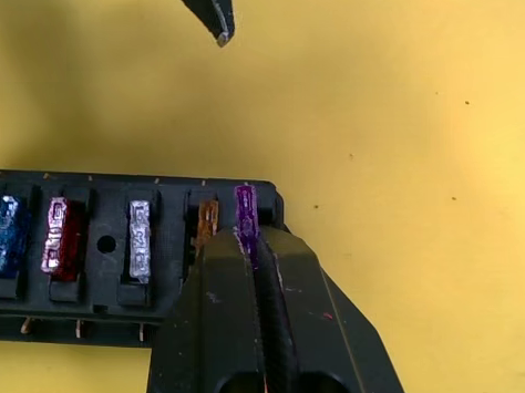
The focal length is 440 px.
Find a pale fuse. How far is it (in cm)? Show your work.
Pixel: (140, 240)
Endpoints: (139, 200), (139, 282)
Apparent span = 282 - 200 = 82 px
Physical span ≈ 2.0 cm
Depth = focal length * physical span / apparent span = 440 * 2.0 / 82 = 10.7 cm
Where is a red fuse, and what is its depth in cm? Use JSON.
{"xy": [61, 237], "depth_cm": 10.2}
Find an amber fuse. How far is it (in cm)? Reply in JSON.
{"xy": [206, 220], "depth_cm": 10.6}
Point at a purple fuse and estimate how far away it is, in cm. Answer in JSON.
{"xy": [244, 211], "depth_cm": 10.1}
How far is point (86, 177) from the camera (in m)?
0.121
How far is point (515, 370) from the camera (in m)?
0.123
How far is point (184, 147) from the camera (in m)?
0.143
